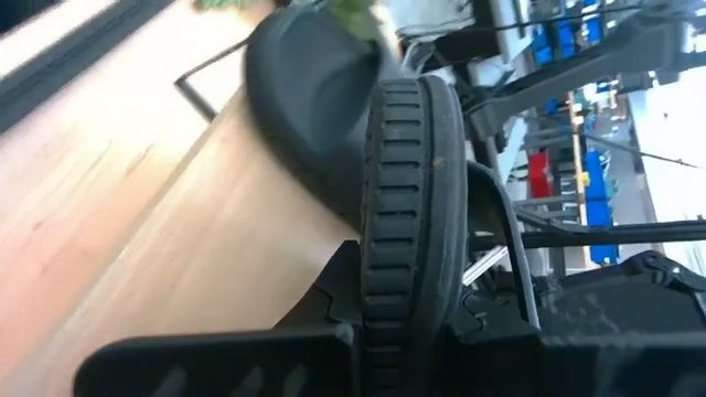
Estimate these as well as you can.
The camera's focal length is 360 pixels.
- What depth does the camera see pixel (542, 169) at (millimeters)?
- Depth: 4154 mm.
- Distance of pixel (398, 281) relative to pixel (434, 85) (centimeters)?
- Straight line: 4.6 cm.
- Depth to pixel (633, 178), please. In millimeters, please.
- Estimated at 3906 mm.
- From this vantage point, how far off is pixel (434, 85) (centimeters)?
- Pixel (434, 85) sits about 8.3 cm away.
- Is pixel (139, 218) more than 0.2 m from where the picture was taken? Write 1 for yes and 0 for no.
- 0
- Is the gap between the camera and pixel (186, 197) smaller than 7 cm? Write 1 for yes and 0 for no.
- 0
